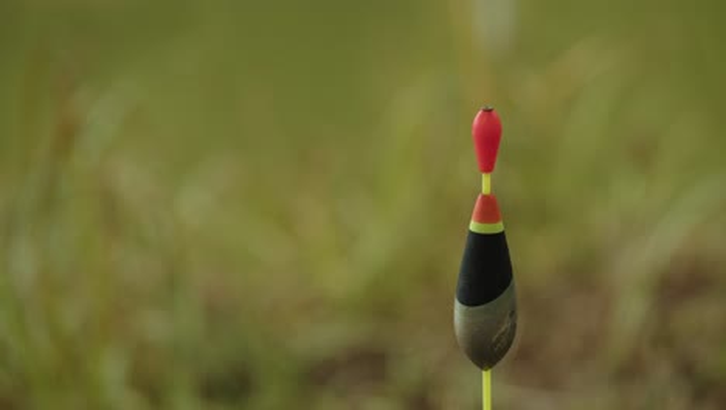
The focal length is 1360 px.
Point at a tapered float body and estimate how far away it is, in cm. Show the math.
Pixel: (486, 263)
Endpoints: (486, 111), (486, 368)
Apparent size = 368 − 111 = 257 px
Physical size ≈ 6.5 cm
Depth = focal length × physical size / apparent size = 1360 × 6.5 / 257 = 34.4 cm
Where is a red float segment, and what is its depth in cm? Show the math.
Pixel: (486, 138)
Endpoints: (486, 107), (486, 173)
Apparent size = 173 − 107 = 66 px
Physical size ≈ 1.6 cm
Depth = focal length × physical size / apparent size = 1360 × 1.6 / 66 = 33.0 cm
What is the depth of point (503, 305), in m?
0.34
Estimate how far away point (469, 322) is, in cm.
34.5
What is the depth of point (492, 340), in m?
0.34
